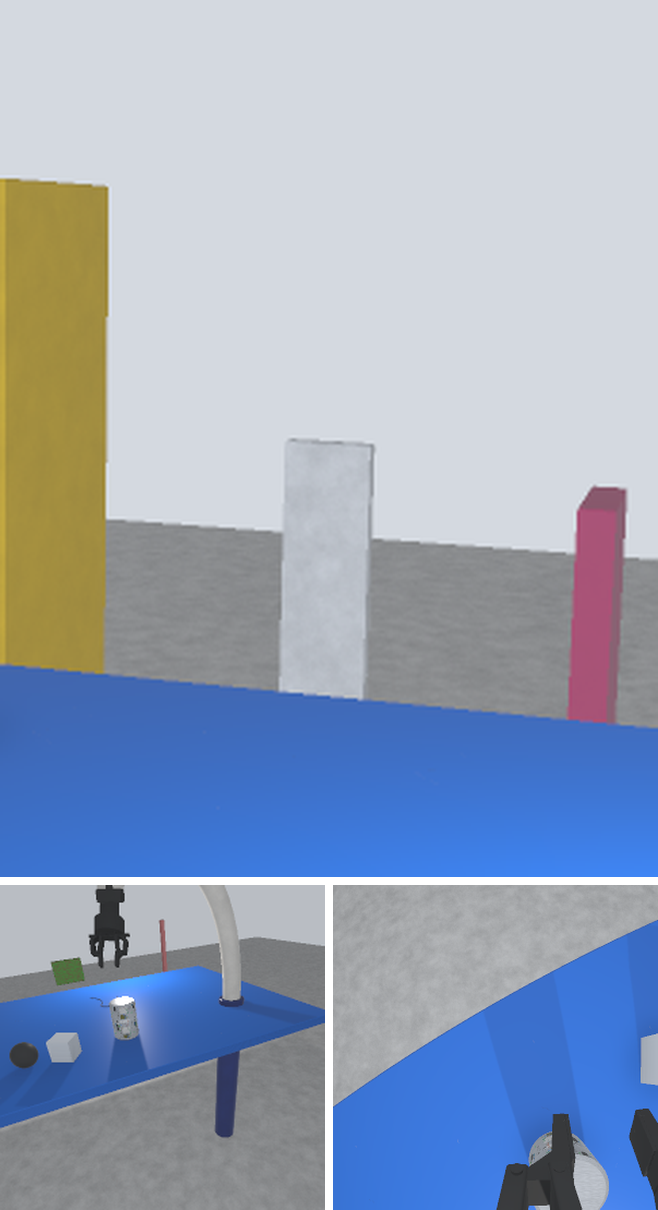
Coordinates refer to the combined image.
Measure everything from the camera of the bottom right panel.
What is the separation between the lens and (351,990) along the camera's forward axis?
3.605ft

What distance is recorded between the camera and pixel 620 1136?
33.5 cm

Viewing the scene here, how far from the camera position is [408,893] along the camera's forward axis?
1108 mm

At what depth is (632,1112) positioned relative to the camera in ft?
1.101

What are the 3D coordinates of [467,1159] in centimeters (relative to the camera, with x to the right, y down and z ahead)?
(-3.8, 14.3, 35.3)

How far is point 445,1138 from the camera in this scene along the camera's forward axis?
0.357 metres

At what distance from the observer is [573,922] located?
102.7 centimetres

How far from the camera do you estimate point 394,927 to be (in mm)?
1100

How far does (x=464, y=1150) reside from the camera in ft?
1.161

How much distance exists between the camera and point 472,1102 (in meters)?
0.357
